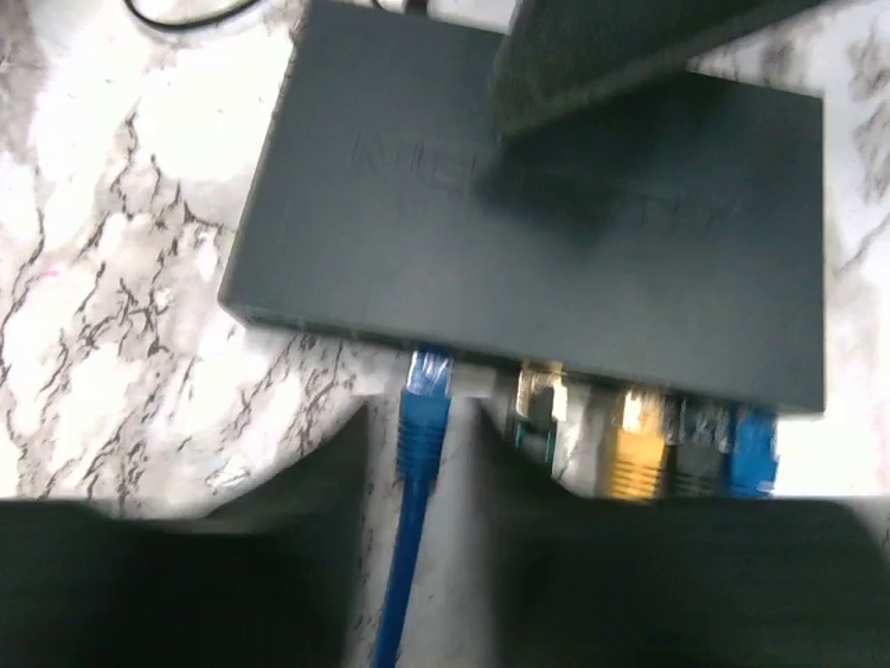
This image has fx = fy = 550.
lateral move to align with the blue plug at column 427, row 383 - 1 mm to the right
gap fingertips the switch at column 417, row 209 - 54 mm
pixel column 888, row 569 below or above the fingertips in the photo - below
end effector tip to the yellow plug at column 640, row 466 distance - 58 mm
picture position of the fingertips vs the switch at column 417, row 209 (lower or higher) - lower
